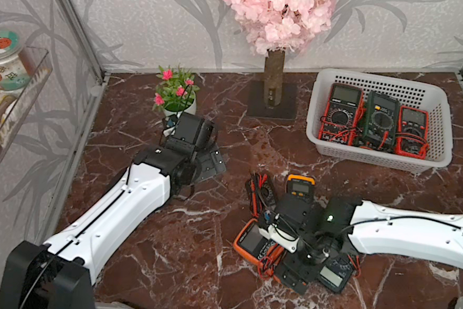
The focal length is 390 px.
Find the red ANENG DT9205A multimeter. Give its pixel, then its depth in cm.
(342, 121), 100.3 cm
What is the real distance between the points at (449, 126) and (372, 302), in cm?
46.0
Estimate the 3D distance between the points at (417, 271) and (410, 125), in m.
0.365
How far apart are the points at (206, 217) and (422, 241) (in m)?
0.559
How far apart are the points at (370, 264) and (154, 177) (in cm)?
55.0
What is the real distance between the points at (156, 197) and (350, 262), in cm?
46.9
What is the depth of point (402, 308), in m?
0.800
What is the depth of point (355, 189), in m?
0.973
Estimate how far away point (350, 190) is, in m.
0.973
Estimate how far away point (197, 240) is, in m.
0.891
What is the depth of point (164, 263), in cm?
86.1
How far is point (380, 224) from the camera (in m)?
0.543
